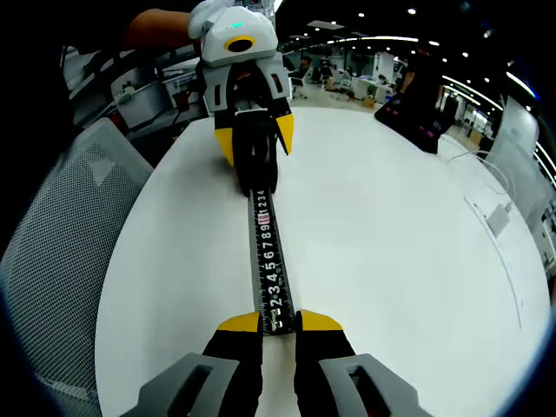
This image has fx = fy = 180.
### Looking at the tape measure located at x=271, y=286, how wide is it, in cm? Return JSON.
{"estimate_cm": 2.6}

